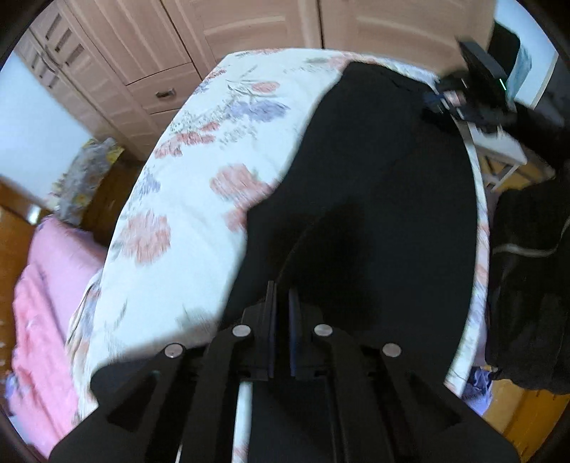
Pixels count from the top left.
depth of the spot at (x=298, y=82)
No need to be exact. Use a full sentence.

In camera coordinates, the spot at (x=298, y=82) has a depth of 33 cm.

Determine whether the spot at (x=430, y=95) is located at a distance greater than 10 cm from the camera.

Yes

depth check: the spot at (x=270, y=102) vs the spot at (x=298, y=411), which is farther
Use a full sentence.

Looking at the spot at (x=270, y=102) and the spot at (x=298, y=411), the one further back is the spot at (x=270, y=102).

How far back from the lens is the spot at (x=387, y=261)? No need to be exact. Use a full sentence.

Looking through the camera, the spot at (x=387, y=261) is about 19 cm away.

